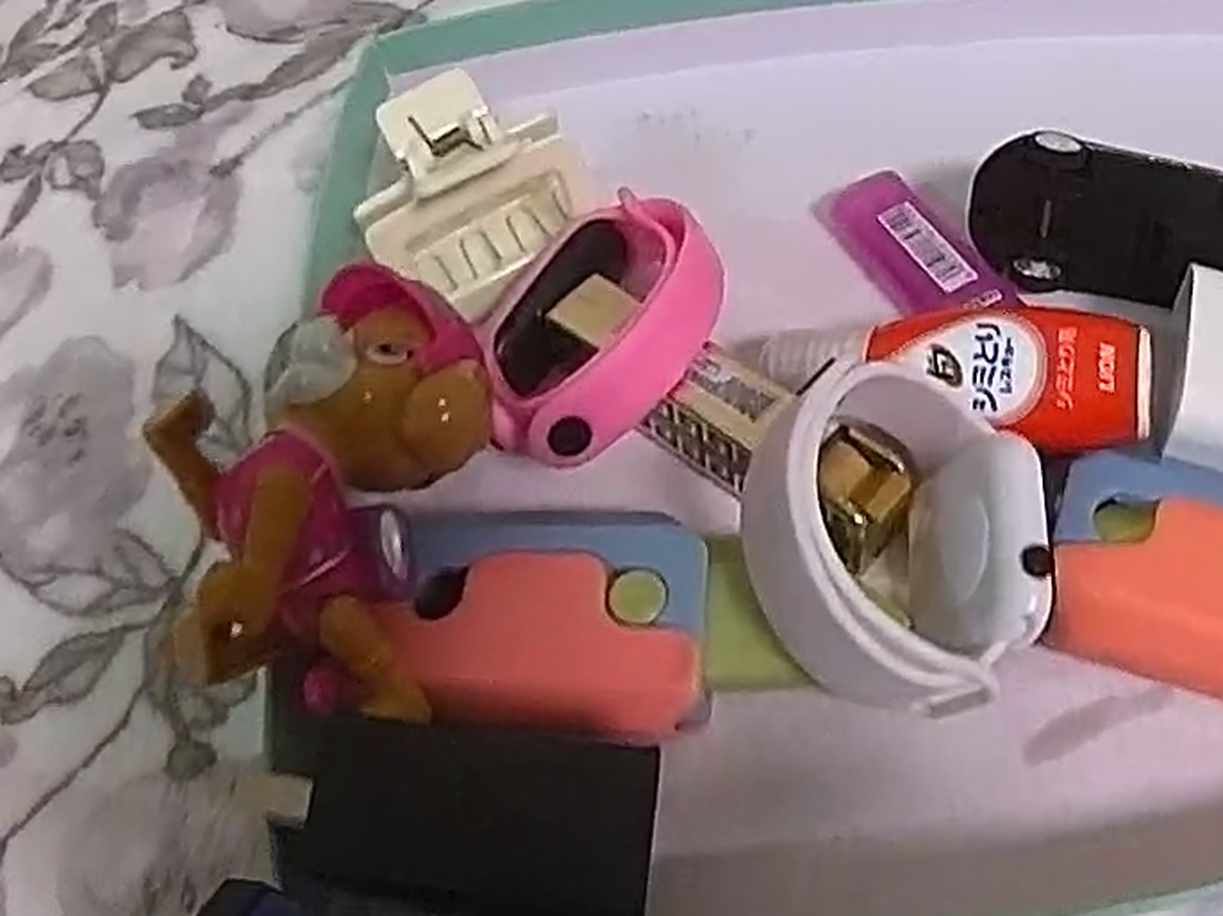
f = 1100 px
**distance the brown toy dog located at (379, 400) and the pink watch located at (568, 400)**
About 3.5 cm.

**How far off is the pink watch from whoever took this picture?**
About 19.4 cm.

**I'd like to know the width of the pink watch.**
About 5.7 cm.

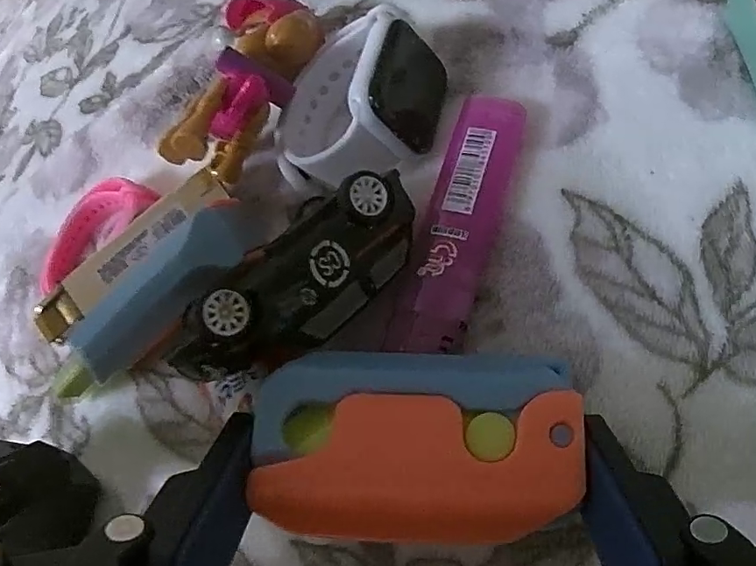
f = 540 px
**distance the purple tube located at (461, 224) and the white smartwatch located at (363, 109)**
About 4.0 cm.

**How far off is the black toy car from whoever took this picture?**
About 11.9 cm.

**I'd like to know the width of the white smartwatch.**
About 6.0 cm.

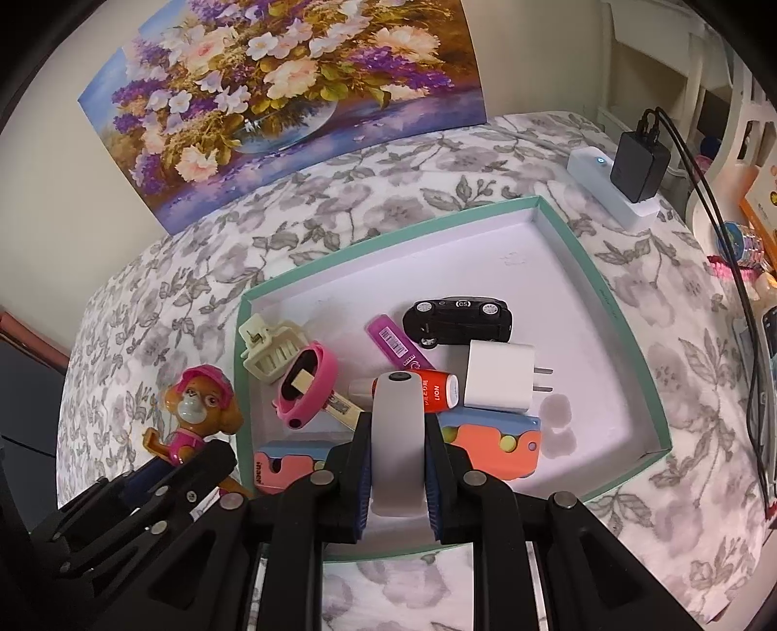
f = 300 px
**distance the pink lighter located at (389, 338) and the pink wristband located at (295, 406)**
About 8.3 cm.

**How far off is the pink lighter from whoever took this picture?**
About 21.9 cm.

